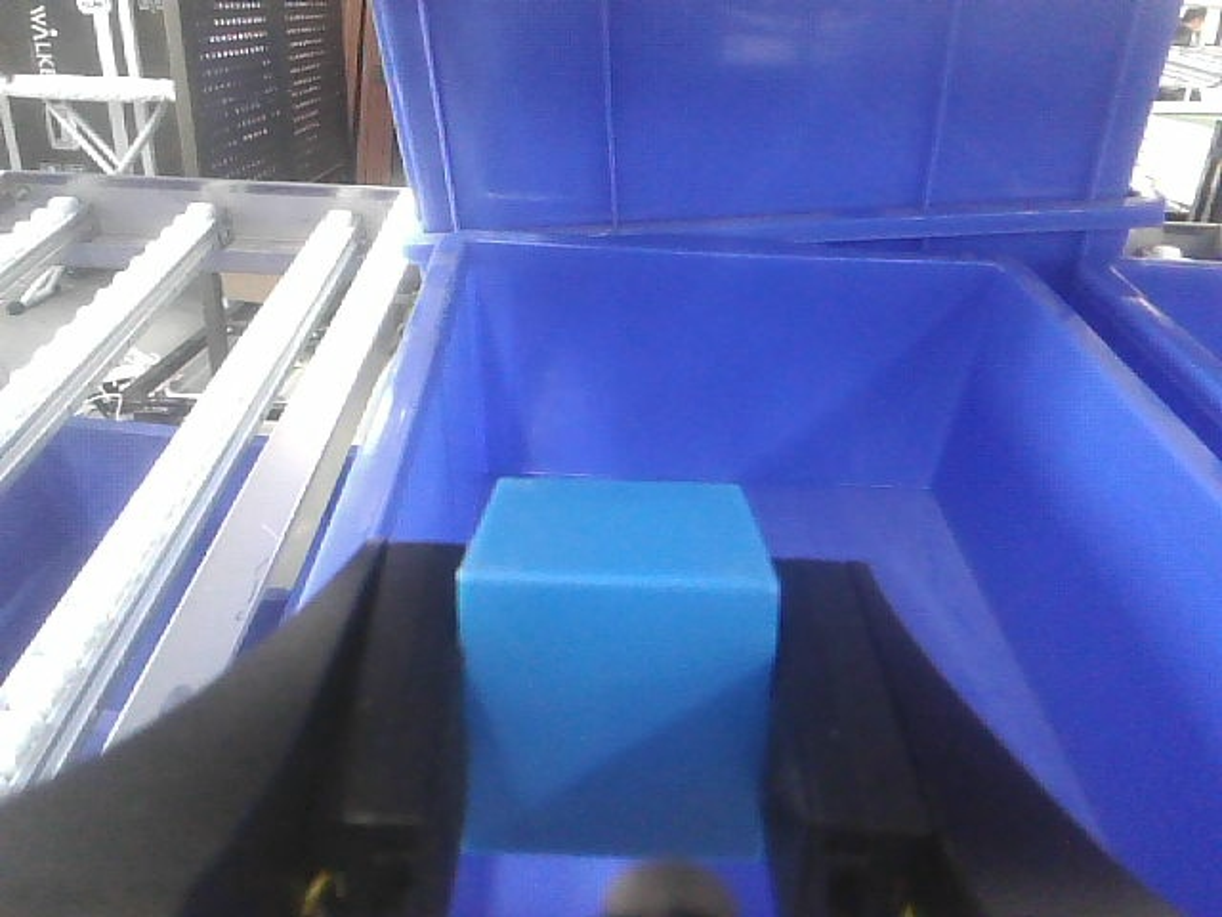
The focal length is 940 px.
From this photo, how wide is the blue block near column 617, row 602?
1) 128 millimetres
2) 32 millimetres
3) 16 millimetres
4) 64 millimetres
2
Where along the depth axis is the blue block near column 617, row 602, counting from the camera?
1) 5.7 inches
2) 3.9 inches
2
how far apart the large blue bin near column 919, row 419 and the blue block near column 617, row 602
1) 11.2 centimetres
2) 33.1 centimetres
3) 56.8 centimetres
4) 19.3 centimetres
3
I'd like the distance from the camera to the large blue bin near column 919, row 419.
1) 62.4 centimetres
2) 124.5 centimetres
1
